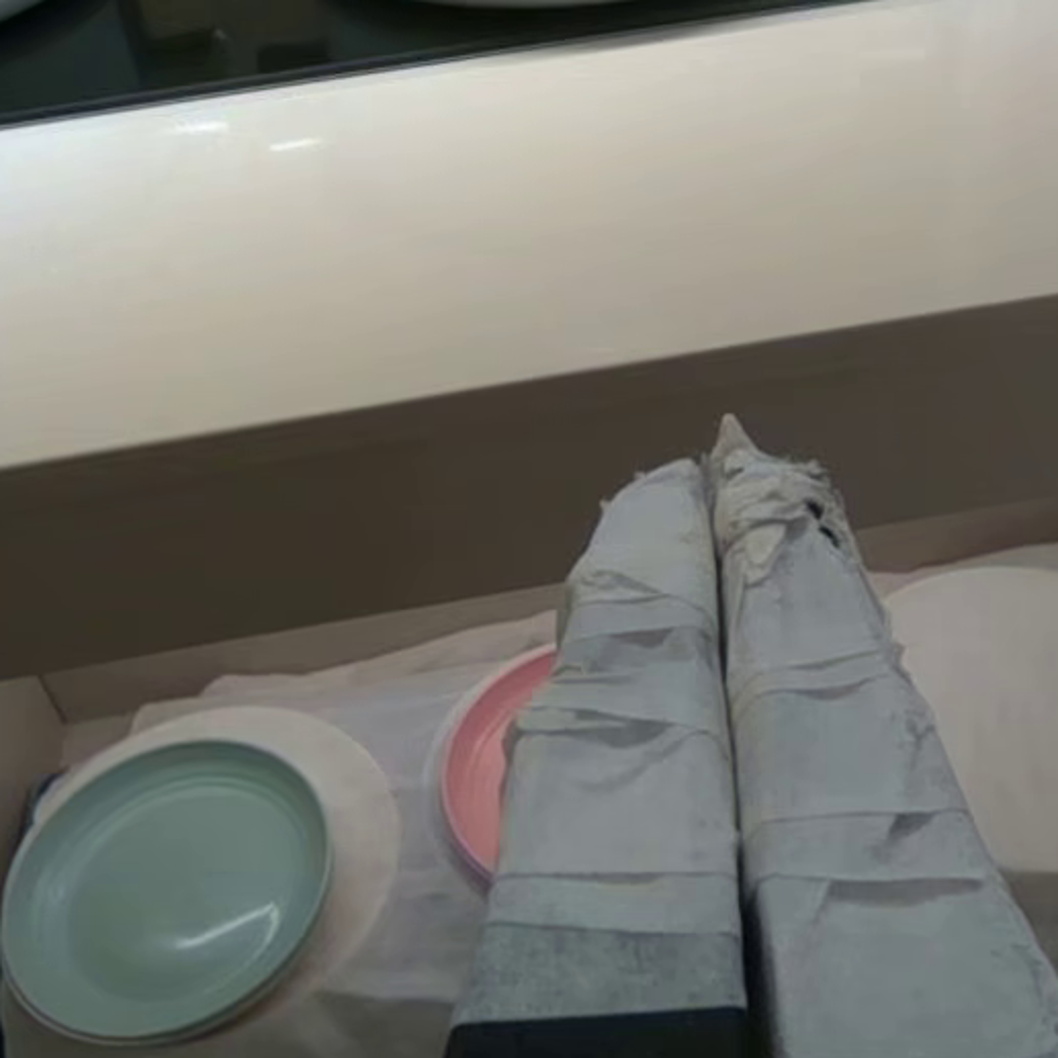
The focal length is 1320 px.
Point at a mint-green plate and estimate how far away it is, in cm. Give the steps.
Pixel: (174, 864)
Edges: (7, 892), (324, 892)
Apparent size = 324 - 7 = 317 px
Real size: about 18.4 cm
Distance = focal length * real size / apparent size = 1320 * 18.4 / 317 = 76.6 cm
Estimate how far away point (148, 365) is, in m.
0.438
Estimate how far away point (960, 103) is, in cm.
53.0
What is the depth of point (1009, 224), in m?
0.459
